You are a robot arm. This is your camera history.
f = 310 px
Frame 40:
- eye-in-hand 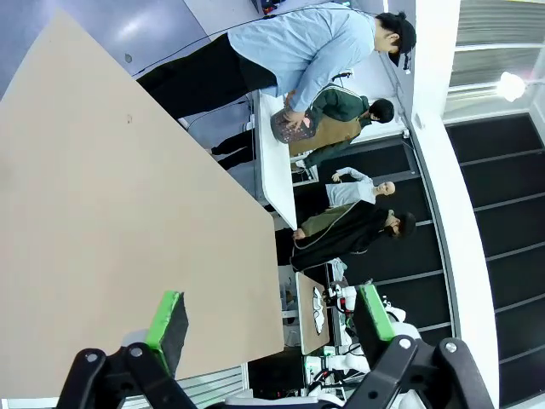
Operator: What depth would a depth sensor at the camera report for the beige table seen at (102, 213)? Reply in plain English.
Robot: The beige table seen at (102, 213) sits 45.1 centimeters from the camera.
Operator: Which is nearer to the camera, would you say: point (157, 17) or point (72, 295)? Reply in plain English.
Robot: Of point (157, 17) and point (72, 295), the lower depth value goes to point (72, 295).
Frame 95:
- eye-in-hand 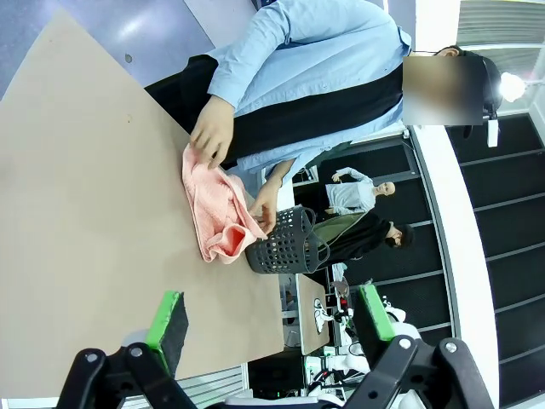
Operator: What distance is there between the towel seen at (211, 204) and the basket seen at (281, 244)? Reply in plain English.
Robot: The towel seen at (211, 204) and the basket seen at (281, 244) sit about 28.8 centimeters from each other.
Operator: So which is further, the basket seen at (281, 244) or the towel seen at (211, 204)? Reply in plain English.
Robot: Of the basket seen at (281, 244) and the towel seen at (211, 204), the one farther from the camera is the basket.
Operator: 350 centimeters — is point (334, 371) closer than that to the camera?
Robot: yes
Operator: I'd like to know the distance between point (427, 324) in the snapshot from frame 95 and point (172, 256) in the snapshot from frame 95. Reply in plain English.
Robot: Measured point to point, point (427, 324) in the snapshot from frame 95 and point (172, 256) in the snapshot from frame 95 are 476.5 centimeters apart.
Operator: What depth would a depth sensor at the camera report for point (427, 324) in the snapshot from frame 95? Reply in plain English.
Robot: The range from the camera to point (427, 324) in the snapshot from frame 95 is 418.8 centimeters.
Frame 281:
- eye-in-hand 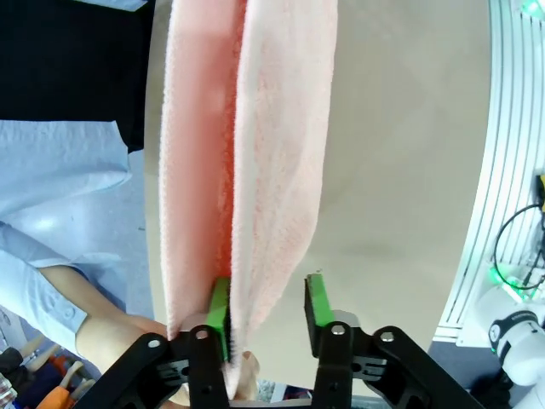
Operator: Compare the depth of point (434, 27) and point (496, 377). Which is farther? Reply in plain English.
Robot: Between point (496, 377) and point (434, 27), the one that lies farther from the camera is point (496, 377).
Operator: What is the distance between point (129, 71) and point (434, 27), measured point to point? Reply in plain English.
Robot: Measured point to point, point (129, 71) and point (434, 27) are 51.6 centimeters apart.
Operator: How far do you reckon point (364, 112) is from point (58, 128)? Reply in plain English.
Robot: The real-world distance between point (364, 112) and point (58, 128) is approximately 46.5 centimeters.
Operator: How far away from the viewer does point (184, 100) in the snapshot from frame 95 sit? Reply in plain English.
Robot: The z-distance from the camera to point (184, 100) in the snapshot from frame 95 is 78.9 centimeters.
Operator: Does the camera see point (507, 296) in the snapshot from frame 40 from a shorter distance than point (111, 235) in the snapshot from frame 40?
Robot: no
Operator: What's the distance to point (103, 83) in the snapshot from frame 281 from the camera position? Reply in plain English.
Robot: The estimated depth of point (103, 83) in the snapshot from frame 281 from the camera is 42.7 centimeters.
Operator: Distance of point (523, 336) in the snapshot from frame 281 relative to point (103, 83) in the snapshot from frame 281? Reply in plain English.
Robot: The 3D distance between point (103, 83) in the snapshot from frame 281 and point (523, 336) in the snapshot from frame 281 comes to 88.5 centimeters.
